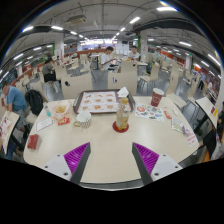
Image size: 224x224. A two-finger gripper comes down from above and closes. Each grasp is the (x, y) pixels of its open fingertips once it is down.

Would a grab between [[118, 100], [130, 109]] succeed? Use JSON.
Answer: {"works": true}

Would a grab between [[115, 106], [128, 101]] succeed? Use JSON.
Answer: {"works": true}

